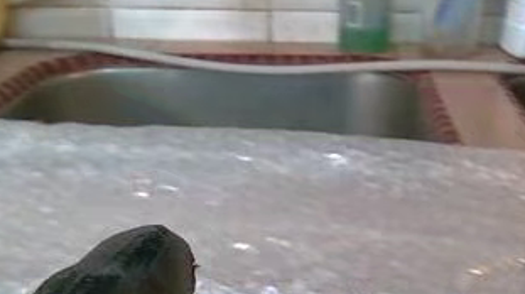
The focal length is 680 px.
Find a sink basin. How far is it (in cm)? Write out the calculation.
Position in the image: (373, 105)
Edge pixels: (28, 89), (433, 108)
Size in pixels = √((433 - 28)² + (108 - 89)²) = 405 px
Real size ≈ 41.2 cm
Distance from the camera = focal length × real size / size in pixels = 680 × 41.2 / 405 = 69.2 cm
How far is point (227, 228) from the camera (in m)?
0.343
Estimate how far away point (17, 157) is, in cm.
39.3
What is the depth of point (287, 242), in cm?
33.3
